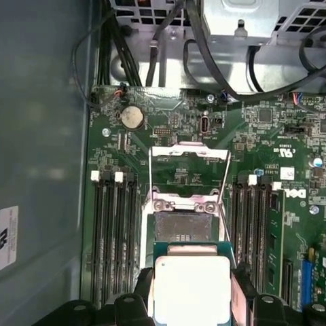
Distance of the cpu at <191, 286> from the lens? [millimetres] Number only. 148
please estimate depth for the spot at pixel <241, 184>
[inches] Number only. 9.3
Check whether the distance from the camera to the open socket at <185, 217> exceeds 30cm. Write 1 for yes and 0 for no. 0
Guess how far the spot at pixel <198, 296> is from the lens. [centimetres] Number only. 14.8
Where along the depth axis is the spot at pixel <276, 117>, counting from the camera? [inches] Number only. 9.7
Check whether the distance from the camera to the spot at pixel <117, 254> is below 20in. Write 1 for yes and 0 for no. 1
